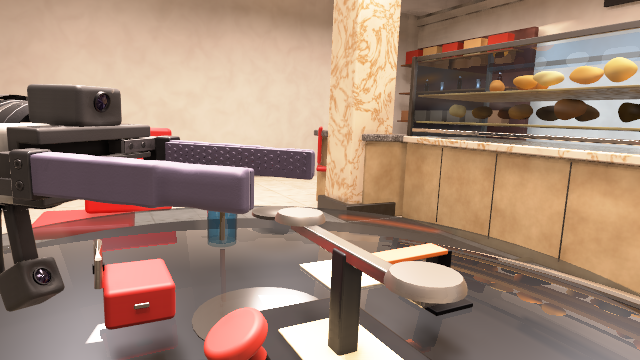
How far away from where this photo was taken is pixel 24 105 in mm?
229

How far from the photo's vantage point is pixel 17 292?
24.1cm

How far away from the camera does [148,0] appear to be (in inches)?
243.76

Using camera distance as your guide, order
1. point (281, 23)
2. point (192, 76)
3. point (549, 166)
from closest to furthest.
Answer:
point (549, 166) < point (192, 76) < point (281, 23)

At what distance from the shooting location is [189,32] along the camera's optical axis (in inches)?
257.10

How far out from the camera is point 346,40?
14.360ft

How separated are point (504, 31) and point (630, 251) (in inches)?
205.20

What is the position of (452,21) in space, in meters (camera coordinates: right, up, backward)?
(2.519, 3.014, -7.850)

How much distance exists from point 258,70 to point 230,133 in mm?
1198

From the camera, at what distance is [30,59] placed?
5.618m

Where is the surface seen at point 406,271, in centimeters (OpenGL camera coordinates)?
(7.3, -7.7, -34.7)

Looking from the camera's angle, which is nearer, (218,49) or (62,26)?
(62,26)

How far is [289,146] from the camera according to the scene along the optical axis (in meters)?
7.640

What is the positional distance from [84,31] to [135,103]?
45.89 inches

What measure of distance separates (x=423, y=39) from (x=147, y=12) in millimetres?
5299

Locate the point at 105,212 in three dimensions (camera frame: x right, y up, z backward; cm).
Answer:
(-115.9, -17.6, -223.2)

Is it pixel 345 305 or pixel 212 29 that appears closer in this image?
pixel 345 305

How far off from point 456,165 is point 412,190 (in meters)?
0.686

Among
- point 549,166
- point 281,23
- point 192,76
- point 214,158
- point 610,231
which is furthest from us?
point 281,23

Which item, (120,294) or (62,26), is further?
(62,26)

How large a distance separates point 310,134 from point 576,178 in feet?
17.414

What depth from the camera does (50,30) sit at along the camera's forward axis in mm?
5676

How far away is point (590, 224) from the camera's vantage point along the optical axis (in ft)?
9.538
